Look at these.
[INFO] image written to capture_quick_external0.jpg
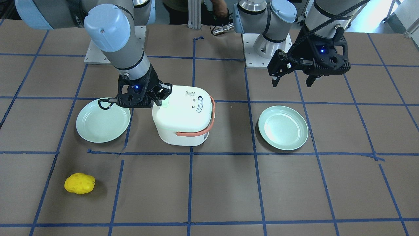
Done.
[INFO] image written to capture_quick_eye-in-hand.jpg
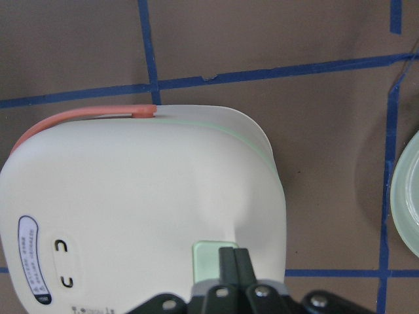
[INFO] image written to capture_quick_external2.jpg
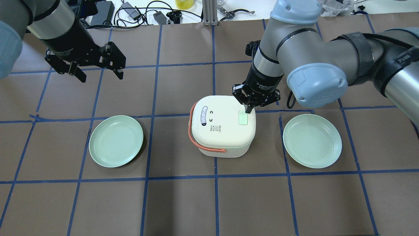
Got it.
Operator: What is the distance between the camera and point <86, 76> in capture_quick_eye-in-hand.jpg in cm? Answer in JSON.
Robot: {"answer_cm": 34.0}
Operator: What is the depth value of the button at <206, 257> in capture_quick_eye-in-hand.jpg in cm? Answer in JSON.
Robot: {"answer_cm": 16.7}
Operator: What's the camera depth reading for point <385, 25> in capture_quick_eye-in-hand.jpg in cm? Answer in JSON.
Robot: {"answer_cm": 28.2}
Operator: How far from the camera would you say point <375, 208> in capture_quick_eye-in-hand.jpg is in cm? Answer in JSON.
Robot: {"answer_cm": 33.1}
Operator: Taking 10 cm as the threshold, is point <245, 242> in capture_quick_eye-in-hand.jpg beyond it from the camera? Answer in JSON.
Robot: {"answer": true}
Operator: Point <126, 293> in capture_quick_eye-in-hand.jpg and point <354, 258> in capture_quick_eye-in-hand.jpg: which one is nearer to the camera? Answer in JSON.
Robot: {"answer": "point <126, 293> in capture_quick_eye-in-hand.jpg"}
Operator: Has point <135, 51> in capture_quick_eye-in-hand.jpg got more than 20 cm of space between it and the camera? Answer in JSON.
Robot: {"answer": true}
